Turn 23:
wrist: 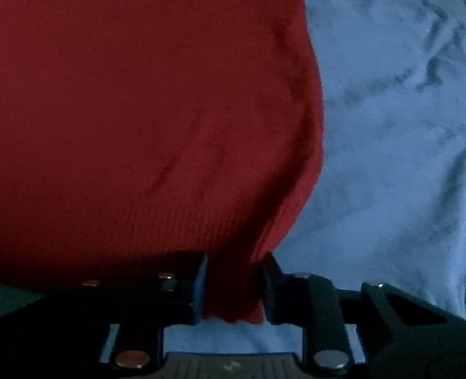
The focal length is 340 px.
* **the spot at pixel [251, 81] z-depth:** 18.3 centimetres
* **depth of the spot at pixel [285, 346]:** 12.8 centimetres
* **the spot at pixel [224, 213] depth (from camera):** 14.1 centimetres
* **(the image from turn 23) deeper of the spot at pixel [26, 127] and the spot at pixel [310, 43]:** the spot at pixel [310, 43]
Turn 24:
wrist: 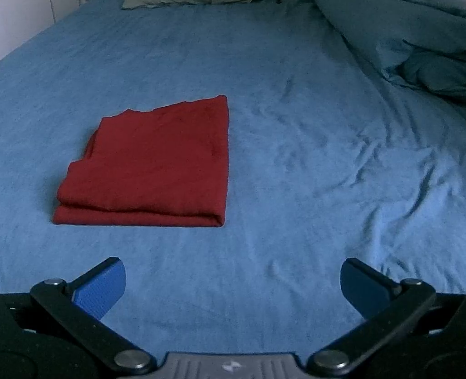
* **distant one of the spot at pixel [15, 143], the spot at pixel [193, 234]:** the spot at pixel [15, 143]
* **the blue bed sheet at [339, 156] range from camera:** 54.8 centimetres
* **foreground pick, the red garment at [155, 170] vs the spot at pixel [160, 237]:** the spot at pixel [160, 237]
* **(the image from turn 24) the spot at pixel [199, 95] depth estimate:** 71.9 centimetres
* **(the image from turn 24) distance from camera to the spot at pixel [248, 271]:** 37.5 centimetres
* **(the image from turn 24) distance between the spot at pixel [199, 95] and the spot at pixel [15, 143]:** 41.3 centimetres
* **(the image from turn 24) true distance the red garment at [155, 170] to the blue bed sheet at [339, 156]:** 30.1 centimetres
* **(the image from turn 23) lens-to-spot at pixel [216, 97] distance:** 17.5 centimetres
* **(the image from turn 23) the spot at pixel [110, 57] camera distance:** 19.1 centimetres
